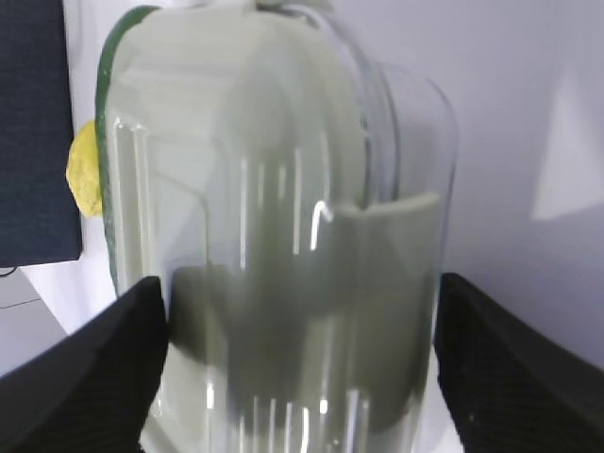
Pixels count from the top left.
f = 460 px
From this vantage point, how far off is the box at (284,237)? -> Approximately 8.9 centimetres.
Say the depth of the surface at (114,149). -> Estimated at 12.6 centimetres.
Tell me how far into the scene the surface at (262,376) sits, measured from the camera. -> 9.8 centimetres, roughly.
